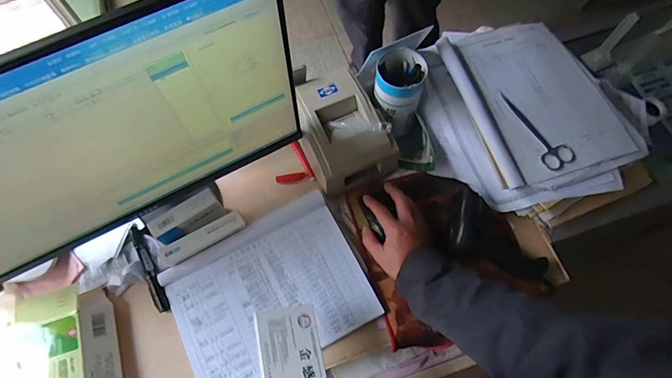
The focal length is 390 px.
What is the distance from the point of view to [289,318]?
1.606 ft

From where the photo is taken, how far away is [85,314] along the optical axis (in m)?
0.55

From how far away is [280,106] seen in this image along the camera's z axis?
53.3cm

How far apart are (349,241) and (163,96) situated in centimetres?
35.1

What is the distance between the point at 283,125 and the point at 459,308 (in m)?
0.35

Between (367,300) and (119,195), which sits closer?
(119,195)

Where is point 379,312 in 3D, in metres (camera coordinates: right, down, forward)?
(0.065, 0.186, 0.590)

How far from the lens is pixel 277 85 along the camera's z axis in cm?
49.0

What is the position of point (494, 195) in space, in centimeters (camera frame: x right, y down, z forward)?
(25.1, 1.1, 62.8)

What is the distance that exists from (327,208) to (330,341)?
203 millimetres

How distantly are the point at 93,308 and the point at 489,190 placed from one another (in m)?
0.63

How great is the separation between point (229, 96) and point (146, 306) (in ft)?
1.18

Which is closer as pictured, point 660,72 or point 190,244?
point 190,244

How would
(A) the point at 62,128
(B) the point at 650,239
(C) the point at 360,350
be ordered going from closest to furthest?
(A) the point at 62,128
(C) the point at 360,350
(B) the point at 650,239

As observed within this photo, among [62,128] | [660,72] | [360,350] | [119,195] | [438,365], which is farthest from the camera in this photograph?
[660,72]

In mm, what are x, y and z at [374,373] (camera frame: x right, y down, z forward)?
(66, 316, 667)

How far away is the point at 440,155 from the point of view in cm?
68.7

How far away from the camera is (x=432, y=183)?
68.2 centimetres

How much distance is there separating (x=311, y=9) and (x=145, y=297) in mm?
1787

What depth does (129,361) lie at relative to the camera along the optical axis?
22.12 inches

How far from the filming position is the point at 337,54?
1934 millimetres

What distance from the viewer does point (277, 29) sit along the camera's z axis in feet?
1.34

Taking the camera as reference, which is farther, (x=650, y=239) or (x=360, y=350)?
(x=650, y=239)
